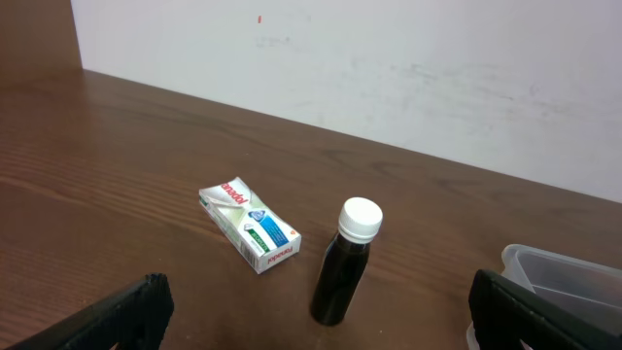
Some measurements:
the camera and the point at (127, 302) more than 20 cm apart? -> No.
Guess how far the point at (407, 125) is from the lens. Roughly is fine. -> 59 cm.
If you measured from the camera, would the point at (181, 309) or the point at (585, 258) be closer? -> The point at (181, 309).
the depth at the point at (384, 133)? Roughly is fine. -> 60 cm.
Tell me how far it is between the point at (236, 331) and the point at (181, 309). Roughly is fine. -> 5 cm.
